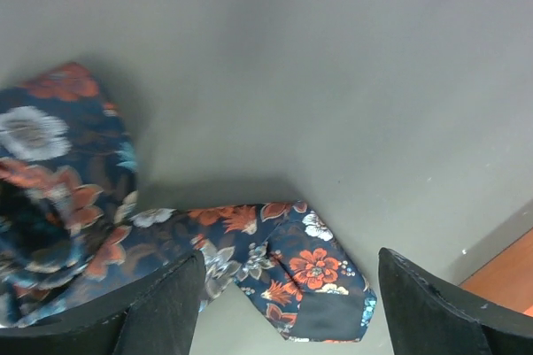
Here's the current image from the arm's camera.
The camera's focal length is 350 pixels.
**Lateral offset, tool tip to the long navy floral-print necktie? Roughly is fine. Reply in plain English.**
Roughly 9 cm to the left for the long navy floral-print necktie.

